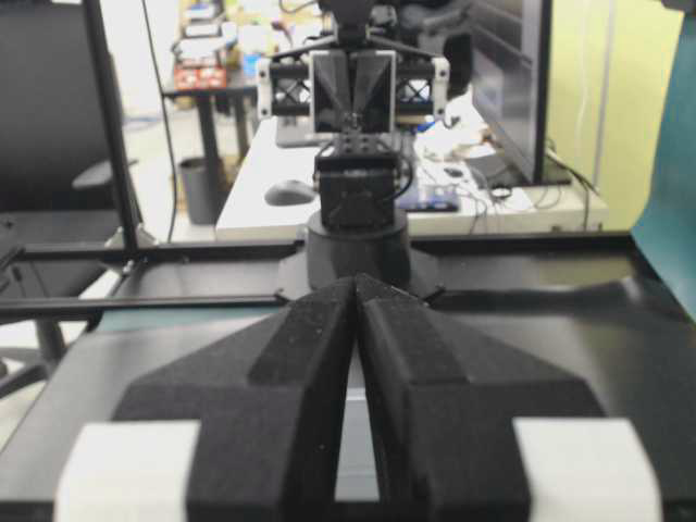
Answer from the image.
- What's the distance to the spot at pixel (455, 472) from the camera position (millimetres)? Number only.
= 79
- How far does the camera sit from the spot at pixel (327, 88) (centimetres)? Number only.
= 57.0
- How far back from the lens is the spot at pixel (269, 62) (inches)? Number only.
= 23.0
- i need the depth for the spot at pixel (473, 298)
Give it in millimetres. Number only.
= 784
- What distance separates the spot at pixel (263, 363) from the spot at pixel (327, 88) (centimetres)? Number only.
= 49.9
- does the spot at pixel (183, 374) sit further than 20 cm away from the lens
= no
